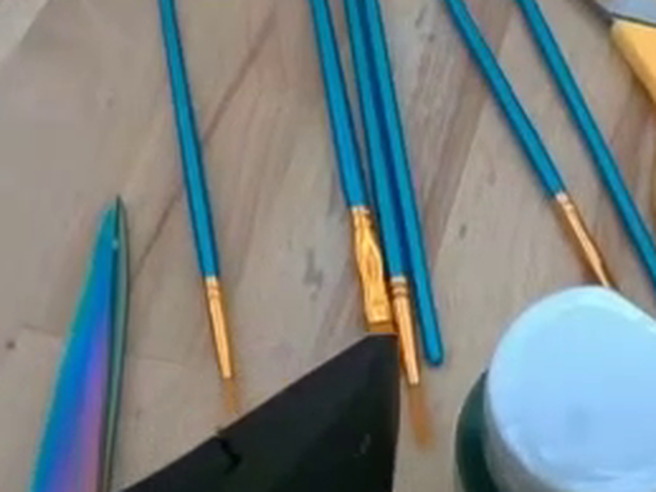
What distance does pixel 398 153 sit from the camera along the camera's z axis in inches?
8.87

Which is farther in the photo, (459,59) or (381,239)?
(459,59)

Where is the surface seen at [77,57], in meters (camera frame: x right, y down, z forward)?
(-0.073, -0.056, 0.260)

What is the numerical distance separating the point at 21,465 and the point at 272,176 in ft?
0.30

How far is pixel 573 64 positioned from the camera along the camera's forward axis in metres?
0.24

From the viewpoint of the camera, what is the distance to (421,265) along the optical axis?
20.9cm

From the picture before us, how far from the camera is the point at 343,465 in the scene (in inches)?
3.16

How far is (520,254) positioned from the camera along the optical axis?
0.691ft

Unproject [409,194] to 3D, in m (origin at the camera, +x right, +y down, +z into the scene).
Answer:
(0.022, -0.014, 0.219)

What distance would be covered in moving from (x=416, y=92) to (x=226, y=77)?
5.6 centimetres

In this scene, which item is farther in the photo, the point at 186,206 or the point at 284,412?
the point at 186,206

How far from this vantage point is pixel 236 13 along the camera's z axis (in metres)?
0.26

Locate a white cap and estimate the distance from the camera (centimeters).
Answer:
(596, 412), 9.3 centimeters

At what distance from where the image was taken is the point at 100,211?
233 mm

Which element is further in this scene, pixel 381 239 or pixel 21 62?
pixel 21 62

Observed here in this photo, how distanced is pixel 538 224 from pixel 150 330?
10.2 centimetres

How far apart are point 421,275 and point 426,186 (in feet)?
0.10

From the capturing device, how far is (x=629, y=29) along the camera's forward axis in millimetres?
232
